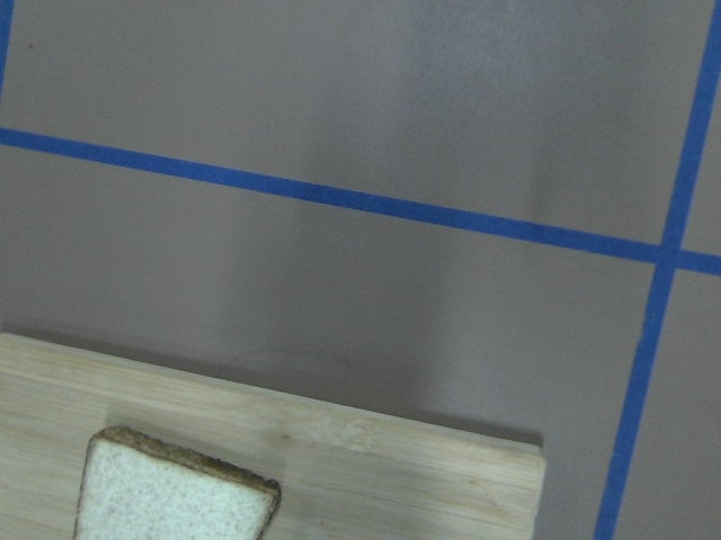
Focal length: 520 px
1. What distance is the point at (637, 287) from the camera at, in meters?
0.274 meters, roughly.
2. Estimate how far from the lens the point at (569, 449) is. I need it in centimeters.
It's 28.2 centimeters away.
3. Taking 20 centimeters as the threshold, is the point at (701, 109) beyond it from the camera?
Yes
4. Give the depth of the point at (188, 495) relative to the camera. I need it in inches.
About 11.0 inches.
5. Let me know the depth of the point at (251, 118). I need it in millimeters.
It's 298 millimeters away.
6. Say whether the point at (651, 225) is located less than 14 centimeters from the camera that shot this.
No
